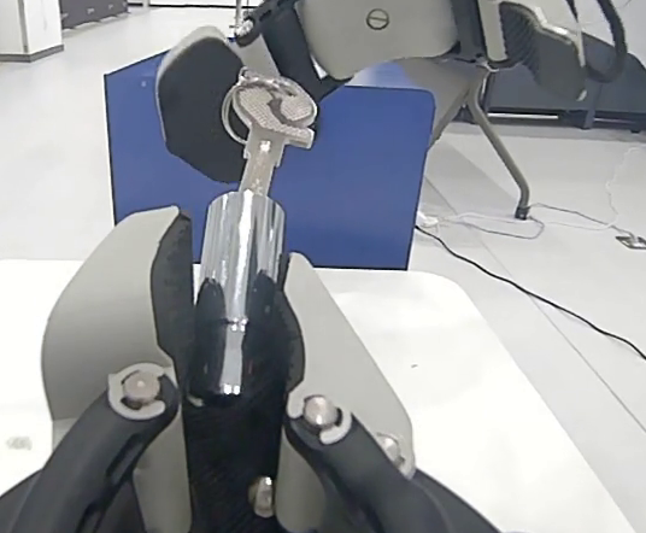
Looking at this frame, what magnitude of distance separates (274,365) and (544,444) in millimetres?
429

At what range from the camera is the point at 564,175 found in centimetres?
340.4

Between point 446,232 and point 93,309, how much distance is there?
2.481 metres

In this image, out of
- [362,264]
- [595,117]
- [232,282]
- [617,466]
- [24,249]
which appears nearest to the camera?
[232,282]

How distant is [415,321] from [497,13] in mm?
458

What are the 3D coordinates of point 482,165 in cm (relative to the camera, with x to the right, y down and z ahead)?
(89.6, -57.0, 342.5)

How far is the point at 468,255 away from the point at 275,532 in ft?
7.533

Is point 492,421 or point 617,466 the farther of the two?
point 617,466

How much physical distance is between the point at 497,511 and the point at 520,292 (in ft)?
5.809

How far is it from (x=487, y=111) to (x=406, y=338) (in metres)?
4.206

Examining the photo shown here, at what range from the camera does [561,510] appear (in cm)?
41.9

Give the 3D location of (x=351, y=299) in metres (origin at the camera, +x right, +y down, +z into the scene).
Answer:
(0.031, 0.038, 0.667)

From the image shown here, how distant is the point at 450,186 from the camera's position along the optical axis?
10.086 ft

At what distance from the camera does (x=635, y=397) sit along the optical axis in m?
1.610

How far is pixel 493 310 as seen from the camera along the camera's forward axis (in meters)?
1.950

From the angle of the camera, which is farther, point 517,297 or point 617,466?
point 517,297

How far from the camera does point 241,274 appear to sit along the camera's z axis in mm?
124

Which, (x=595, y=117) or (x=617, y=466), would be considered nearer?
(x=617, y=466)

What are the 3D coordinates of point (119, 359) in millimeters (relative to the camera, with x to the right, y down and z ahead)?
(-36, 17, 99)

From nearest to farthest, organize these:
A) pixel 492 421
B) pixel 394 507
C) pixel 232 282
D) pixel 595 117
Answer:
pixel 394 507 < pixel 232 282 < pixel 492 421 < pixel 595 117

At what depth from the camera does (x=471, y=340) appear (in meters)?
0.611

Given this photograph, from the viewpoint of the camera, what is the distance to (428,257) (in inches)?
89.83

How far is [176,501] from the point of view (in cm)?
9.2
